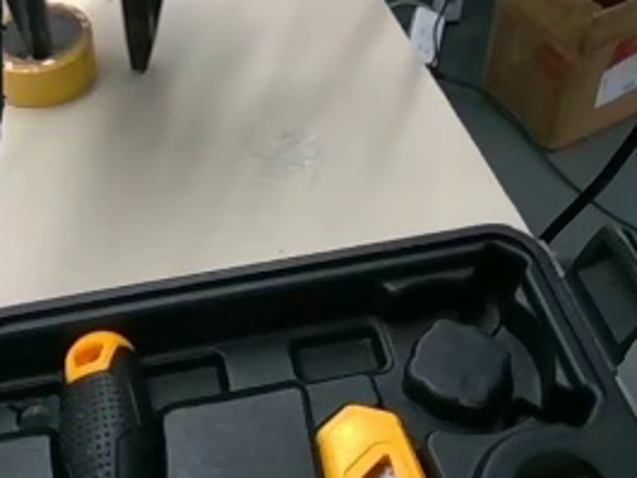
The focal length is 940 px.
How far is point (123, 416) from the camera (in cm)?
26.0
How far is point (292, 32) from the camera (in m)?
0.442
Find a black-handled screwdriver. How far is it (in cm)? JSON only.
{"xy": [109, 433], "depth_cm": 25.6}
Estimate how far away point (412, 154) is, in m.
0.371
